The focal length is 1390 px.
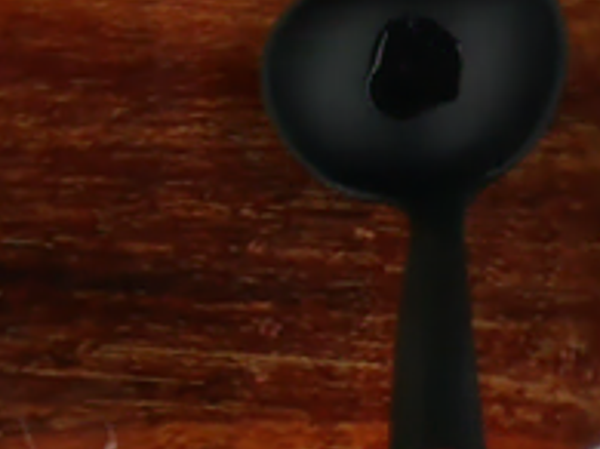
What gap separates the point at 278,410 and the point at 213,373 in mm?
25

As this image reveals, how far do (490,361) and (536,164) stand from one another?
66 millimetres

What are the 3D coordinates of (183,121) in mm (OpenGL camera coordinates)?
(-39, 35, -473)

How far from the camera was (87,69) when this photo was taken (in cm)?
47.9

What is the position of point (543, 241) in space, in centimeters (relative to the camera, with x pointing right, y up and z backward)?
(7.9, -0.6, -45.0)

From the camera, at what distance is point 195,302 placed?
47.0 centimetres

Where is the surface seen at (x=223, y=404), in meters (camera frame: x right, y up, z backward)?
(-0.025, -0.059, -0.468)

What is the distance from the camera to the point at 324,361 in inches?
18.19

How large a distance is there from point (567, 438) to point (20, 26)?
230 mm

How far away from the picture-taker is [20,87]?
483mm

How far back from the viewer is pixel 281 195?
0.466 meters

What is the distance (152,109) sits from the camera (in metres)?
0.475

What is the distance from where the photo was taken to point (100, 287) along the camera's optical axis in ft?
1.562

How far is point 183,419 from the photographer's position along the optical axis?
470 mm

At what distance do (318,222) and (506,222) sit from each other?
2.46 inches

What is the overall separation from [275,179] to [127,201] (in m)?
0.050

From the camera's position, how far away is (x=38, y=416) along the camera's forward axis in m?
0.478

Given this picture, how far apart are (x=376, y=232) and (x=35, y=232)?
0.379 ft
